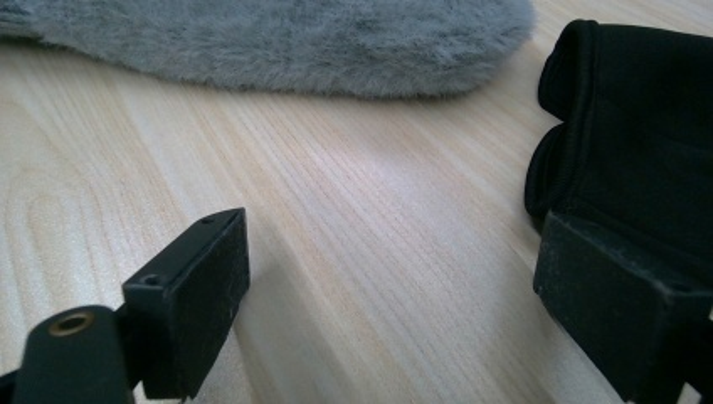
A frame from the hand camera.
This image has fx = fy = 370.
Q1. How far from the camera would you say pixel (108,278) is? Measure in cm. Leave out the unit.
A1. 10.3

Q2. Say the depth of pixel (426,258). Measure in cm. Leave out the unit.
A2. 10.7

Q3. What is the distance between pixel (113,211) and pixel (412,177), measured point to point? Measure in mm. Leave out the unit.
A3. 96

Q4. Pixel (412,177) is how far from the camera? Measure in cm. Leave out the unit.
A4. 12.0

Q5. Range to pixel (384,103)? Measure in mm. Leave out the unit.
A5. 136

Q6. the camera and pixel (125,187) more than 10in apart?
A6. No.

